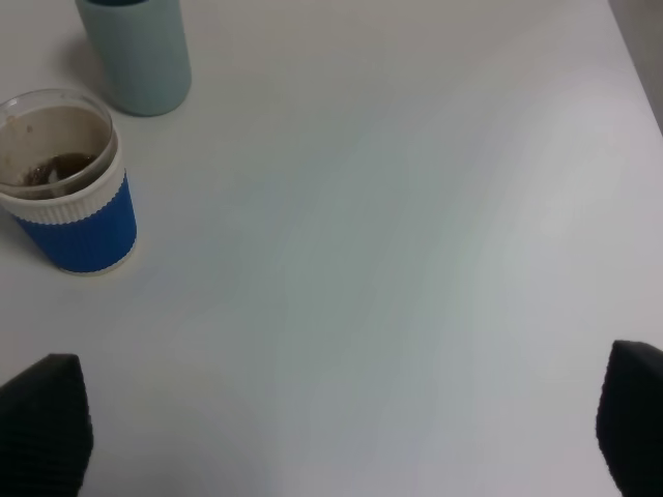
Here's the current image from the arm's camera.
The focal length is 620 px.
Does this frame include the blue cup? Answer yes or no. yes
